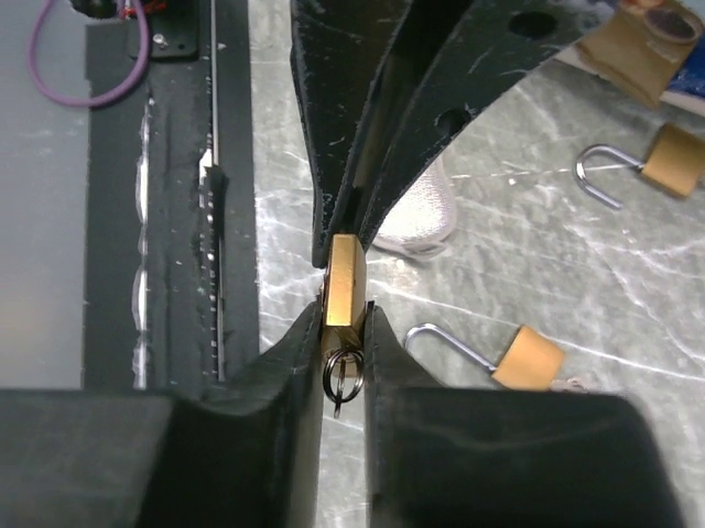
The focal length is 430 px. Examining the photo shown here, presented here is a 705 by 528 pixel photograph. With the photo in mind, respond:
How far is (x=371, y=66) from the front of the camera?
0.09 m

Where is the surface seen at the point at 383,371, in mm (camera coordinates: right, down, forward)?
(5, 22, 88)

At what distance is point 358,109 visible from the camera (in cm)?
10.2

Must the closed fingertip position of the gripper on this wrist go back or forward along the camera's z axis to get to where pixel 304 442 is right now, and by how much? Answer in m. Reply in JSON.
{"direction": "back", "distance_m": 0.063}

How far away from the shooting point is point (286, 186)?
42.3 cm

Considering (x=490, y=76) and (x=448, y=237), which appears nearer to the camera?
(x=490, y=76)

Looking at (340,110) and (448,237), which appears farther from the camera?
(448,237)

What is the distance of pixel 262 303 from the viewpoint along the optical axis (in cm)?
39.7

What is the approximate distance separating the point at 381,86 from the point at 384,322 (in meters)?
0.06

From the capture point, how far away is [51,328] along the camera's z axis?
382 millimetres

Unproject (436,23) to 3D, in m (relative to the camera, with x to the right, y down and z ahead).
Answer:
(0.014, -0.044, 0.080)

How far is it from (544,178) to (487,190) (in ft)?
0.20

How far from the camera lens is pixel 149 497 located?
0.109ft

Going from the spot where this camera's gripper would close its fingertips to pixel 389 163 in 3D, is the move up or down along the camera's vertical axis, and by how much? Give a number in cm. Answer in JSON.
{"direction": "up", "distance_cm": 4.5}

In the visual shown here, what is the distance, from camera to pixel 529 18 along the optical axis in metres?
0.07

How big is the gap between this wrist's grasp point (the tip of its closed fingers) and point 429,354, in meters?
0.26

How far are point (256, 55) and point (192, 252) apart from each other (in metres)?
0.22

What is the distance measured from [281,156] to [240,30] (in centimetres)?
15.6

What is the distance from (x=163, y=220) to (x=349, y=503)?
0.30m

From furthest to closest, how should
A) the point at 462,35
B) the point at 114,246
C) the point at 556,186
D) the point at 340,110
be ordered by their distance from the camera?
the point at 556,186 → the point at 114,246 → the point at 340,110 → the point at 462,35

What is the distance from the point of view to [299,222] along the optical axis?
1.362 ft

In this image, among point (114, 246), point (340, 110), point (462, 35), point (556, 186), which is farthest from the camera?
point (556, 186)

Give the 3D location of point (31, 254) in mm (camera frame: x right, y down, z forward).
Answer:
(-304, -6, 396)

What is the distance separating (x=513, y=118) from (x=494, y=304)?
7.74 inches

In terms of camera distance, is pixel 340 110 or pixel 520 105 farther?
pixel 520 105

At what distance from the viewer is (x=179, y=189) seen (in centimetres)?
41.6

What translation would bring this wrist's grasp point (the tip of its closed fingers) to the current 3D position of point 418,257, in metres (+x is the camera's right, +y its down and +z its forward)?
(0.060, -0.022, 0.261)
